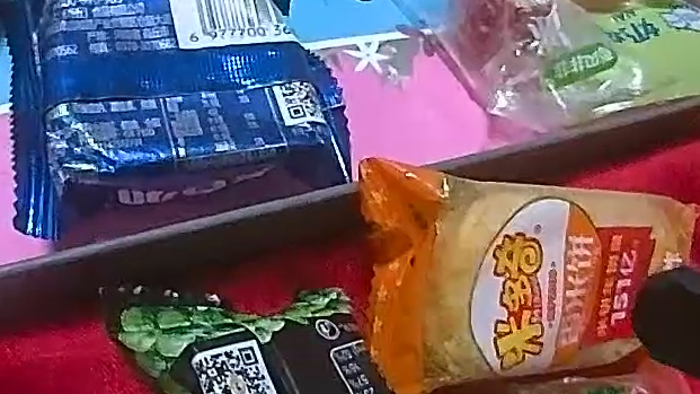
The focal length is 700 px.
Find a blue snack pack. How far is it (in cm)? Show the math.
Pixel: (167, 96)
Edges: (13, 119), (330, 72)
Apparent size = √((330 - 13)² + (119 - 72)²) = 320 px
Physical size ≈ 6.6 cm
Distance = focal length × physical size / apparent size = 700 × 6.6 / 320 = 14.4 cm
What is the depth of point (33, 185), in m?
0.12
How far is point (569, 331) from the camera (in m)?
0.13
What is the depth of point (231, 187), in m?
0.14
